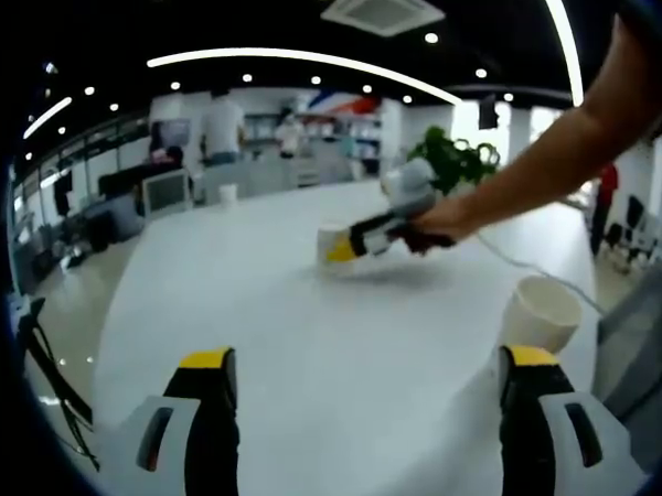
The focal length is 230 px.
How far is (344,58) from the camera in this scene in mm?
2894

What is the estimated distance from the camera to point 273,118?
4427 mm

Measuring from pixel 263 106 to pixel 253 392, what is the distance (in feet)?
17.48

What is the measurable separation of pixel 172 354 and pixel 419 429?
29.0cm

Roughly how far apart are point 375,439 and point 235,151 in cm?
247.9

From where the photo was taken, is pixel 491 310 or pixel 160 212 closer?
pixel 491 310

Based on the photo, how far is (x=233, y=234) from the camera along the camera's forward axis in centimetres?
59.5

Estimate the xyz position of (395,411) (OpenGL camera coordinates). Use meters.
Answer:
(0.053, -0.149, -0.169)

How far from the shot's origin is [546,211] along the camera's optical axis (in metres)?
0.87

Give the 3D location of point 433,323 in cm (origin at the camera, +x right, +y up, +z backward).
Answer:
(13.0, -9.9, -27.2)

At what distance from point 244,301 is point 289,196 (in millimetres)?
719

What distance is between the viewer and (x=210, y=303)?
1.071 ft

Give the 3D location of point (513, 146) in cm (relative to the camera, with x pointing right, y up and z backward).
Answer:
(392.8, 230.9, -364.5)

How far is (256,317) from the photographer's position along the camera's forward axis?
300 mm

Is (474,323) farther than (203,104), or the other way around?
(203,104)

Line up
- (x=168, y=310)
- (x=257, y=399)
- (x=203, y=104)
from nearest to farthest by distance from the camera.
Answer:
(x=257, y=399), (x=168, y=310), (x=203, y=104)

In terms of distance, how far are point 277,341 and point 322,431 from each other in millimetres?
126

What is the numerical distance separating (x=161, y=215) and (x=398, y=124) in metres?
6.14

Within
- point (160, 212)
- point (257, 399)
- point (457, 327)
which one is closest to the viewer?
point (257, 399)

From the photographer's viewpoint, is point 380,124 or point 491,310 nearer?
point 491,310

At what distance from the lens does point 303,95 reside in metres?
4.54

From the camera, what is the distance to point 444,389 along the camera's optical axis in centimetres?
18.1

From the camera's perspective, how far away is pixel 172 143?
83.15 inches
